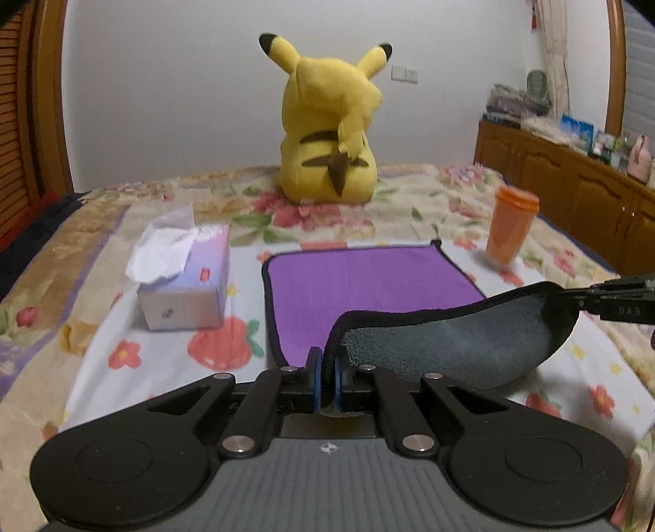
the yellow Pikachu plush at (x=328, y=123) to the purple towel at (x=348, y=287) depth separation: 0.211 m
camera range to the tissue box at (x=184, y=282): 0.283 m
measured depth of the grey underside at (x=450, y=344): 0.184 m
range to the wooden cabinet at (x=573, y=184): 1.067 m
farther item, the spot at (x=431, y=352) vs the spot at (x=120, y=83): the spot at (x=120, y=83)
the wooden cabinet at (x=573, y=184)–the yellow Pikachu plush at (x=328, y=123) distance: 1.275 m
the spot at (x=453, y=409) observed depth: 0.071 m
